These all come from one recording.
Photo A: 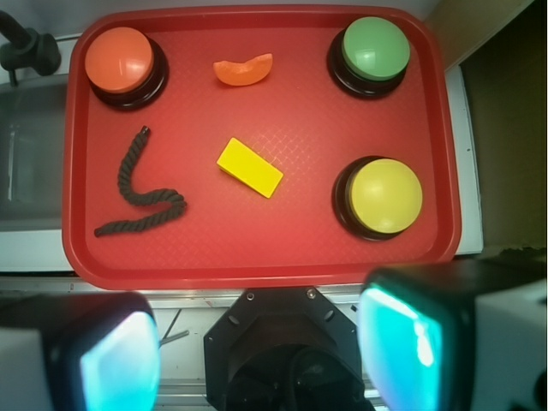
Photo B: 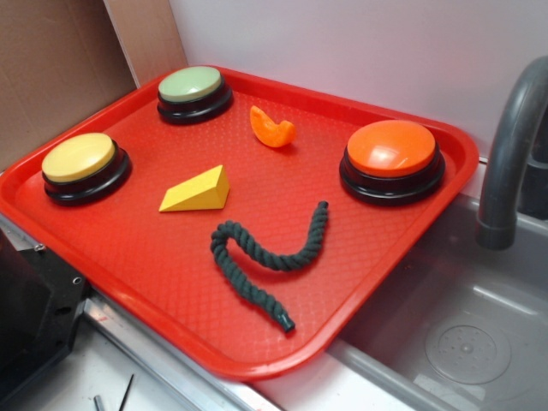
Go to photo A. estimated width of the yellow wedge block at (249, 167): 1.2 in
